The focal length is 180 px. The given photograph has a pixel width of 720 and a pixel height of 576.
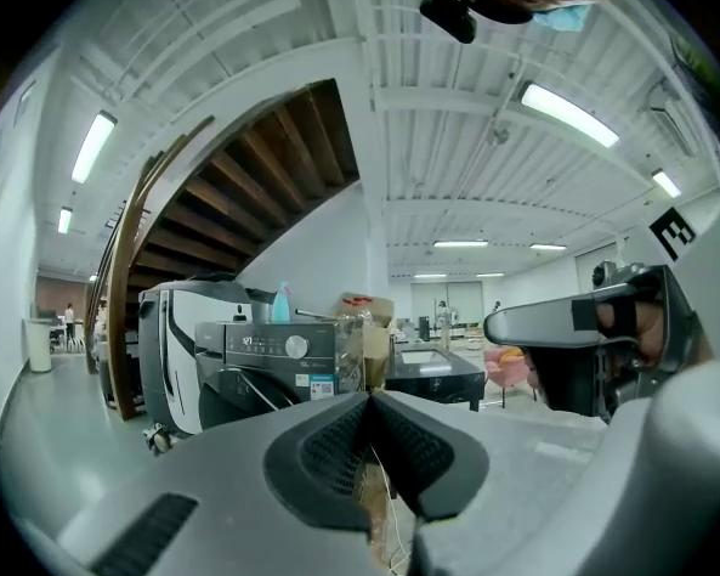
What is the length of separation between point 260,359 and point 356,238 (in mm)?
1806

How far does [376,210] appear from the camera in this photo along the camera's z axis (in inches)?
101.25

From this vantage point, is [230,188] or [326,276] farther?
[326,276]

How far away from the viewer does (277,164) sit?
57.32 inches

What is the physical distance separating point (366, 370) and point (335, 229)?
163.9cm

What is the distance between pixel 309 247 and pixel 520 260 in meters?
6.210

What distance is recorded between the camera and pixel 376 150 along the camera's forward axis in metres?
1.522

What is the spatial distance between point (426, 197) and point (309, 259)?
6.675ft

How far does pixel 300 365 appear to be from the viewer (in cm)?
48.6

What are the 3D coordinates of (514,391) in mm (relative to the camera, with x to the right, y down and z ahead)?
(2135, 1438, 1848)

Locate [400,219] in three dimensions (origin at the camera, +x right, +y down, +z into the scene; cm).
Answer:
(74.5, -130.4, 332.2)

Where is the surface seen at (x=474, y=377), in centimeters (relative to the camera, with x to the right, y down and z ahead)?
(56.2, 44.1, 75.6)

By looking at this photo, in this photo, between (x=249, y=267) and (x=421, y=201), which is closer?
(x=249, y=267)

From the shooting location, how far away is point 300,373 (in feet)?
1.578

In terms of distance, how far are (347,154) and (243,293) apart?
1768 millimetres

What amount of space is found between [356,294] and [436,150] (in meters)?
1.880

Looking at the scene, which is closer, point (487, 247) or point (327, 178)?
point (327, 178)

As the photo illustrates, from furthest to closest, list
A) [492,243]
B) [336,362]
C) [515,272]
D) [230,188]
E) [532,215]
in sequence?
1. [515,272]
2. [492,243]
3. [532,215]
4. [230,188]
5. [336,362]

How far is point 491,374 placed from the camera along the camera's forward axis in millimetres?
1909

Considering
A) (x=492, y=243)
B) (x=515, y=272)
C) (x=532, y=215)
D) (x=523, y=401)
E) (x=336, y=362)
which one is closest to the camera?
(x=336, y=362)

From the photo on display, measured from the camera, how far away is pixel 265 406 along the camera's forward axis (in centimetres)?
43.3

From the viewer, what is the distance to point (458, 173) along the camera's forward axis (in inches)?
79.63

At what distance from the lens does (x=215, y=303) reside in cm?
86.8
